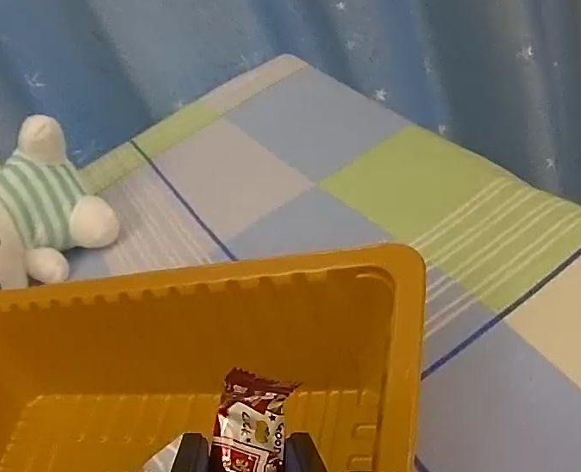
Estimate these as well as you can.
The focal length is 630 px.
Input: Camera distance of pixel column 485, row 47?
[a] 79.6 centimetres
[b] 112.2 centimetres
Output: a
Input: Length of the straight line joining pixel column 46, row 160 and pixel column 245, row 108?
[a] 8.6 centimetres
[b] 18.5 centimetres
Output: b
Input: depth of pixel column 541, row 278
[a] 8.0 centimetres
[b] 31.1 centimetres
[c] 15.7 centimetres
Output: b
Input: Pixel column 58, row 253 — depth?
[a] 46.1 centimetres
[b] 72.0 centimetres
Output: a
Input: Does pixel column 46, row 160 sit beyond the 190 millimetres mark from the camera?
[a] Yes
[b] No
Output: a
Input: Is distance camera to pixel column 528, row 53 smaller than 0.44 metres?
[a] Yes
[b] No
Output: b
